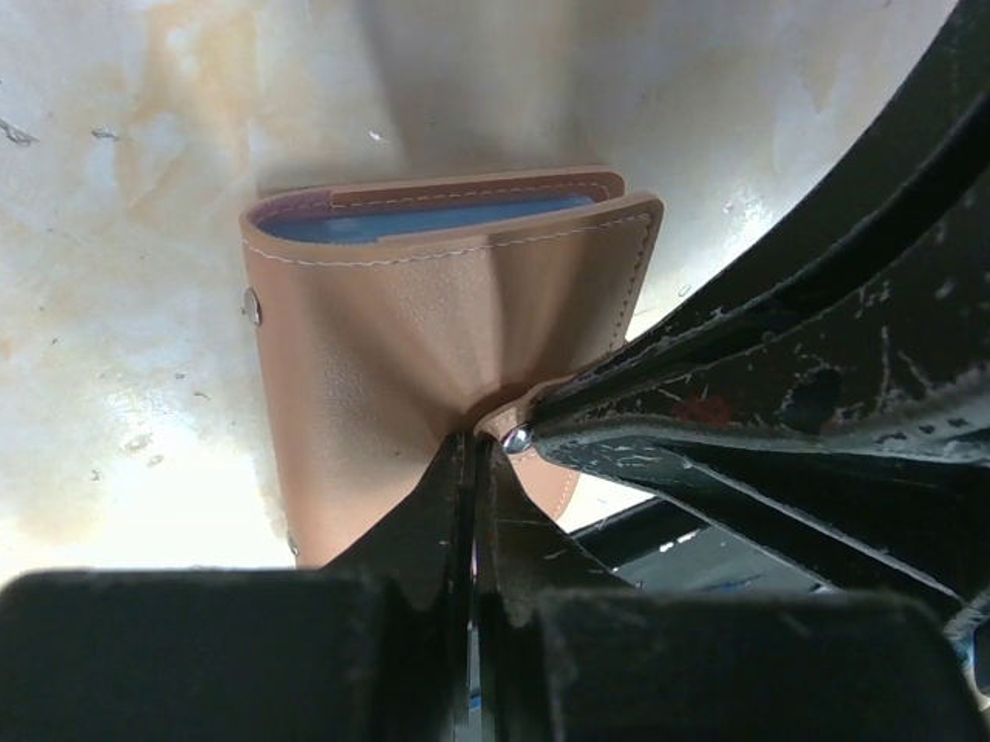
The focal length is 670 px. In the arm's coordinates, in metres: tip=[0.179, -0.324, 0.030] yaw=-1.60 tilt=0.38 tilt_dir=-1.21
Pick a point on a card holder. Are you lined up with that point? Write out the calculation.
Card holder: at (444, 289)
Where the gripper would land: (444, 400)
Error right in the image ≈ -0.005 m
Error up in the image ≈ 0.047 m
Image right, in the arm's axes = (cos(yaw), sin(yaw)) = (cos(-1.60), sin(-1.60)) = (-0.029, -1.000)
Image up, in the arm's axes = (-sin(yaw), cos(yaw)) = (1.000, -0.029)
Move = error right × image right + error up × image up = -0.005 × (-0.029, -1.000) + 0.047 × (1.000, -0.029) = (0.047, 0.004) m
Target = tip + move = (0.179, -0.324) + (0.047, 0.004) = (0.226, -0.320) m
Length of the move = √(0.047² + 0.004²) = 0.047 m
Lined up (within 0.02 m)? 0.047 ≥ 0.02, so no
